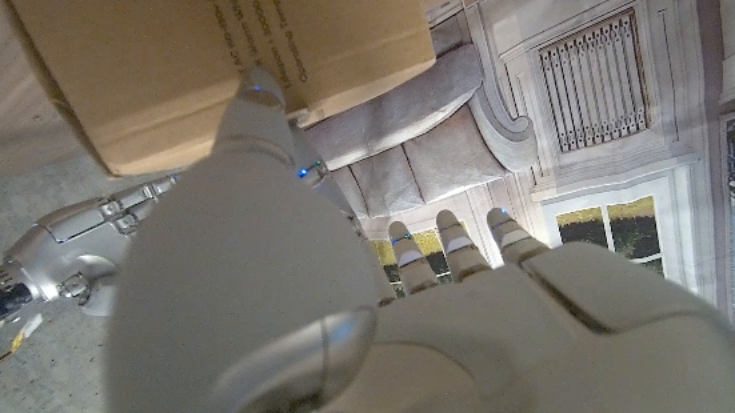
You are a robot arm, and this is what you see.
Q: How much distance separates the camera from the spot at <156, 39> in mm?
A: Its depth is about 123 millimetres.
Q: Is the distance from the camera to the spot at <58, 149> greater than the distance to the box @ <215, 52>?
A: yes
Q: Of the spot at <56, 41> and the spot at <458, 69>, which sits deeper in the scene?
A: That's the spot at <458, 69>.
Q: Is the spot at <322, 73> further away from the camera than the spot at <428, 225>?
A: no
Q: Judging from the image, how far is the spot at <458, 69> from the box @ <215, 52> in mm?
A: roughly 542 millimetres
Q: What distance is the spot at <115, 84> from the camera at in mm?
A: Estimated at 124 millimetres.
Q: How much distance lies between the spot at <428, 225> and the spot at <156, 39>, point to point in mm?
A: Approximately 664 millimetres.
